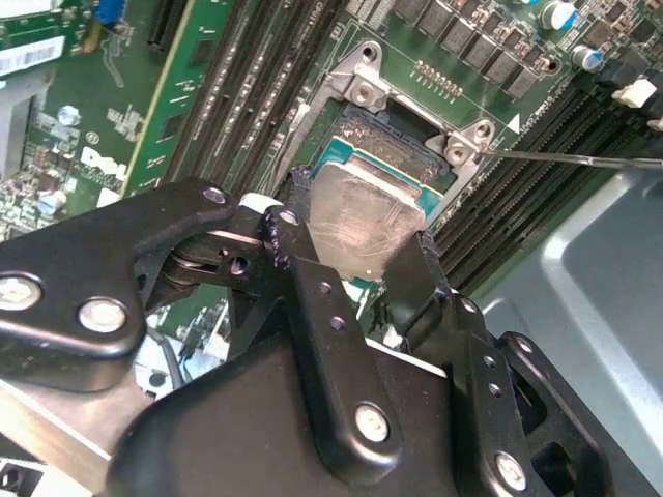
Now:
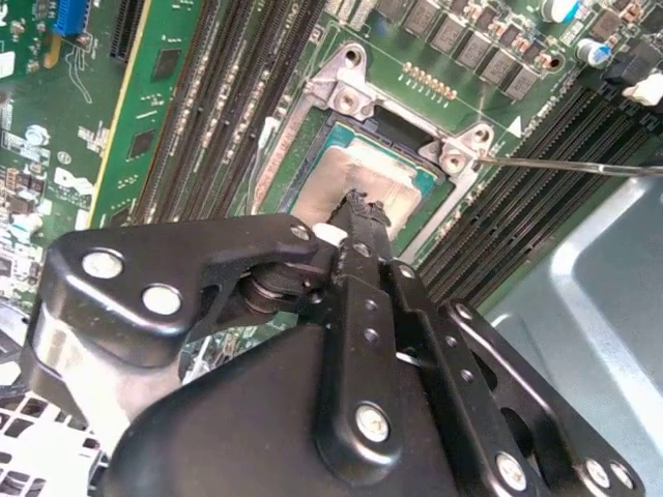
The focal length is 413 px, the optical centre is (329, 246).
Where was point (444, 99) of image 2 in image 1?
[451, 96]
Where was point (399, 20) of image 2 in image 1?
[413, 21]
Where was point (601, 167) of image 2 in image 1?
[590, 159]
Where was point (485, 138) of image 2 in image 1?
[486, 133]
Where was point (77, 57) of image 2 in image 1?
[112, 43]
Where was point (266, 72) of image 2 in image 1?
[289, 65]
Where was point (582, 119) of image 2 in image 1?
[575, 118]
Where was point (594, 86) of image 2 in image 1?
[586, 88]
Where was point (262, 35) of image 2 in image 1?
[288, 30]
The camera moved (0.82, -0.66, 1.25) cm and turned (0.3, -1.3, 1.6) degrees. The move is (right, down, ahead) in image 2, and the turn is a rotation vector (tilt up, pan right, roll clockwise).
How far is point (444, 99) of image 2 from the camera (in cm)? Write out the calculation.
Same point in image 1: (451, 96)
Lens distortion: small
With the camera's turn undone = (451, 96) rotated by (-0.3, 1.3, -1.6) degrees = (457, 94)
Disparity in x = 457 - 444 = 13 px
Pixels from centre = 457 - 329 = 128 px
Depth = (focal length × move right - pixels from centre × move ahead) / disparity = (413 × 0.82 - 128 × 1.25) / 13 = (338.66 - 160) / 13 = 178.66 / 13 = 13.7 cm
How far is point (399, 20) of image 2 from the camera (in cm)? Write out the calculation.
Same point in image 1: (413, 21)
Lens distortion: small
With the camera's turn undone = (413, 21) rotated by (-0.3, 1.3, -1.6) degrees = (416, 20)
Disparity in x = 416 - 399 = 17 px
Pixels from centre = 416 - 329 = 87 px
Depth = (focal length × move right - pixels from centre × move ahead) / disparity = (413 × 0.82 - 87 × 1.25) / 17 = (338.66 - 108.75) / 17 = 229.91 / 17 = 13.5 cm
